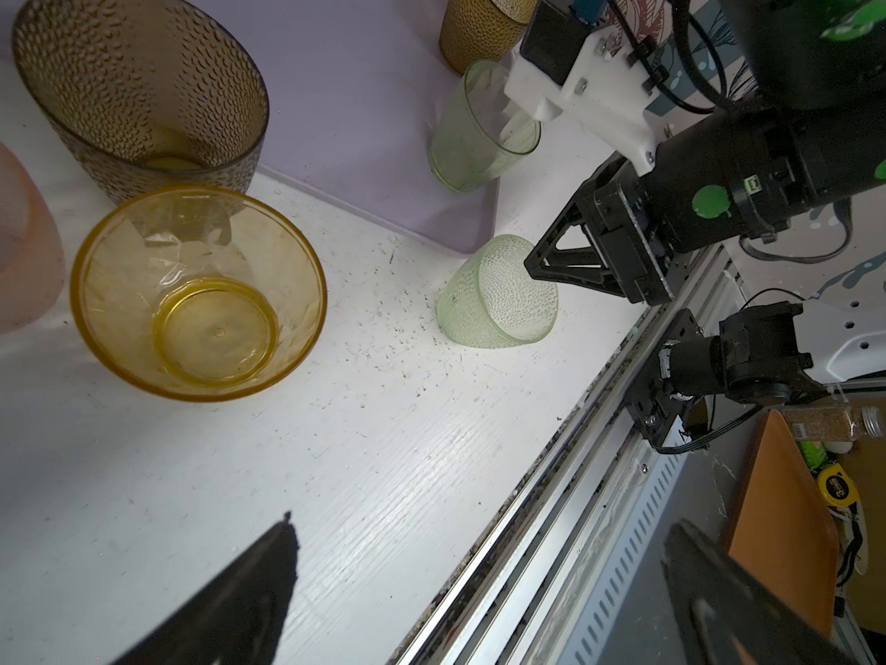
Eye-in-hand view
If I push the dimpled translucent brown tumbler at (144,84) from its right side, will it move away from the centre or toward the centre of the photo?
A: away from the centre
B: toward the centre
A
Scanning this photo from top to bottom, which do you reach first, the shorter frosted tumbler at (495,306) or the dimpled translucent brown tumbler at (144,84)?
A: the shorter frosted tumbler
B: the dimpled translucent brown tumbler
B
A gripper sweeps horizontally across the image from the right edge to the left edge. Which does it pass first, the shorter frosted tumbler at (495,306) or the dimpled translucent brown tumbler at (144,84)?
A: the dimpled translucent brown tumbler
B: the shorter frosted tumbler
B
